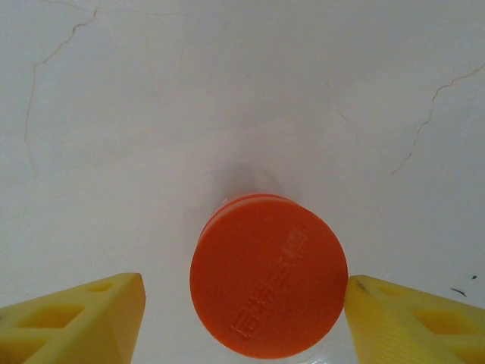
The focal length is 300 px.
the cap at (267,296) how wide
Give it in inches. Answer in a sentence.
To grasp the cap at (267,296), the gripper must open about 2.0 inches.

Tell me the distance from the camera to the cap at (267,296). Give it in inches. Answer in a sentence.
From the viewpoint of this photo, the cap at (267,296) is 3.7 inches away.

